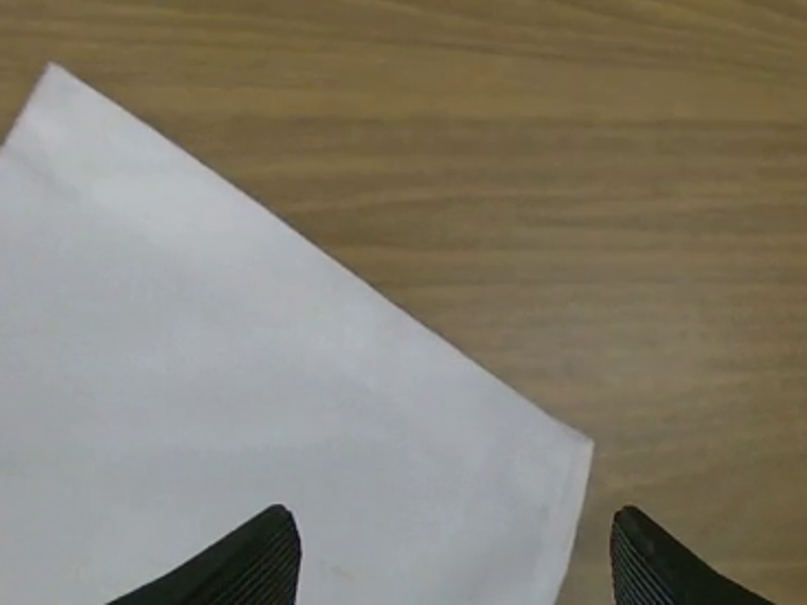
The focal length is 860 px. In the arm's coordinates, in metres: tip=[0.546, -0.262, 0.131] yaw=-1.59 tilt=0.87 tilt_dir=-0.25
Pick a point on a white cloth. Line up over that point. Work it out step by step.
White cloth: pixel (117, 362)
Going straight down, the gripper lands at: (372, 470)
Gap right in the picture: about -0.068 m
Gap up in the picture: about 0.031 m
Picture right, in the arm's axes = (cos(yaw), sin(yaw)) = (cos(-1.59), sin(-1.59)) = (-0.019, -1.000)
Picture up, in the arm's axes = (-sin(yaw), cos(yaw)) = (1.000, -0.019)
Move = gap right * picture right + gap up * picture up = -0.068 * (-0.019, -1.000) + 0.031 * (1.000, -0.019) = (0.032, 0.067) m
New position = tip + move = (0.546, -0.262) + (0.032, 0.067) = (0.578, -0.195) m
Length of the move = sqrt(0.032^2 + 0.067^2) = 0.074 m
Lined up to begin with (within 0.02 m)? 0.074 >= 0.02, so no
